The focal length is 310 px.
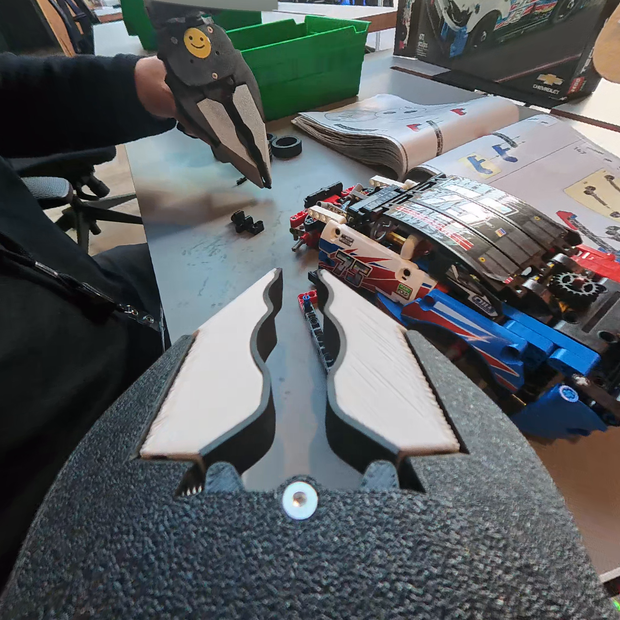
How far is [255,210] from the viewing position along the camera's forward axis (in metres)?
0.345

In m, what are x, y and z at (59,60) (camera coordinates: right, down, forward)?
(-0.270, -0.269, 0.318)

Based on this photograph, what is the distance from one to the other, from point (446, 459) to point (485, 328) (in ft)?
0.390

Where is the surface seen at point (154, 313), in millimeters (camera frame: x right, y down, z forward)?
(-176, 4, 345)

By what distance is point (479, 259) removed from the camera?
17.1 centimetres

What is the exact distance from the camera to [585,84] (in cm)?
46.2

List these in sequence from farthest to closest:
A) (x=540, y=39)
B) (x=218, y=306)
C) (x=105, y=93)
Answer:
(x=540, y=39) → (x=105, y=93) → (x=218, y=306)

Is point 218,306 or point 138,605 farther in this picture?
point 218,306

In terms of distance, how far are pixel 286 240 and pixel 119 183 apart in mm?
2084

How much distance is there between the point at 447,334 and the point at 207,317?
0.177 metres

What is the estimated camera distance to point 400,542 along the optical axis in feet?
0.157

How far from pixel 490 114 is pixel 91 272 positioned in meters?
0.482

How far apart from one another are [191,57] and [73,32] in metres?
4.021

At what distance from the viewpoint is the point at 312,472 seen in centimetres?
17.0

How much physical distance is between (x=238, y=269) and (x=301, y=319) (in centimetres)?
8.6

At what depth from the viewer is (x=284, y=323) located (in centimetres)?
23.7

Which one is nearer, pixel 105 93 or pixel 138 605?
pixel 138 605

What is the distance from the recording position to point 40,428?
193mm

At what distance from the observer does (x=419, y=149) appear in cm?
34.1

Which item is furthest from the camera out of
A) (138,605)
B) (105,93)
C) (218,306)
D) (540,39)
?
(540,39)

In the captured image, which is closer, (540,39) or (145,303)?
(145,303)

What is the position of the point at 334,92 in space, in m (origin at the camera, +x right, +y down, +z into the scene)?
(0.044, -0.392, 0.543)

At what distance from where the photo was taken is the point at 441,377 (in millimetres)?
82
